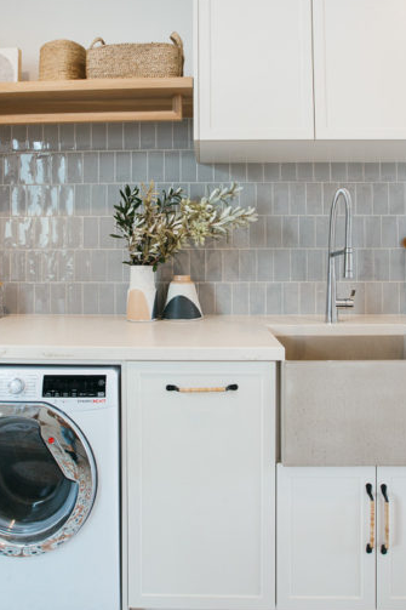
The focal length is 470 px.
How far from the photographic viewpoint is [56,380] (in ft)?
4.77

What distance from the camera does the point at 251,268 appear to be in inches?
82.8

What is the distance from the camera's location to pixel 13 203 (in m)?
2.14

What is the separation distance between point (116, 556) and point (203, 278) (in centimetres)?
110

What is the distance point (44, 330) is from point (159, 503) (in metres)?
0.72

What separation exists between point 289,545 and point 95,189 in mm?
1591

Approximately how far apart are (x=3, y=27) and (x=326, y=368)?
206 cm

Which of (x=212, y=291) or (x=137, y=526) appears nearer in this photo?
(x=137, y=526)

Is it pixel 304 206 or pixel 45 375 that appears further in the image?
pixel 304 206

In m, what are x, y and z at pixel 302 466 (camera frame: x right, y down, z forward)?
(0.30, 0.48, 1.45)

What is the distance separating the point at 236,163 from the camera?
2.07 metres

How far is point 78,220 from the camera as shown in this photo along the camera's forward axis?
2.13 m

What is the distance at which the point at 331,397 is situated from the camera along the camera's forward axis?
1417 millimetres

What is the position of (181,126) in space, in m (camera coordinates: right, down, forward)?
(-0.10, -0.81, 2.06)

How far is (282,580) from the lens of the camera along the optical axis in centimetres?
150

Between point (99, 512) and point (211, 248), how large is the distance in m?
1.13

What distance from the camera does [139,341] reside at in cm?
153

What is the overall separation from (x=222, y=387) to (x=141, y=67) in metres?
1.26

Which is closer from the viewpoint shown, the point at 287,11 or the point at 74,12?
the point at 287,11

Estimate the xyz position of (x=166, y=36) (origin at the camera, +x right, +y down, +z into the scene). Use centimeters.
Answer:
(-17, -122, 202)

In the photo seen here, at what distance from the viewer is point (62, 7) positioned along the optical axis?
205 centimetres
